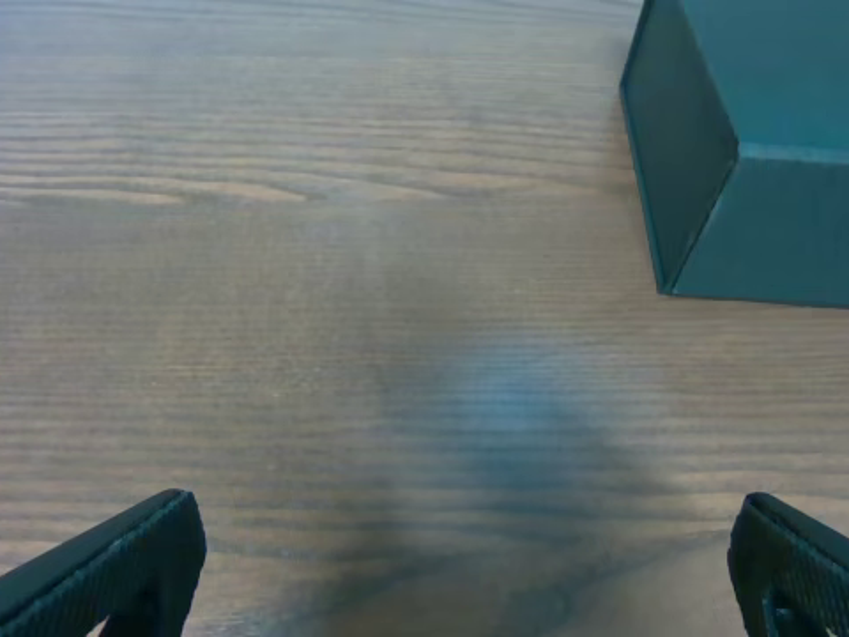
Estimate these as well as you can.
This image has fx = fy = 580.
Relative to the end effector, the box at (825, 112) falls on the right.
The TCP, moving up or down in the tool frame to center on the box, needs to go 4.8 cm up.
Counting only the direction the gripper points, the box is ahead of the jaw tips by 15.7 cm.
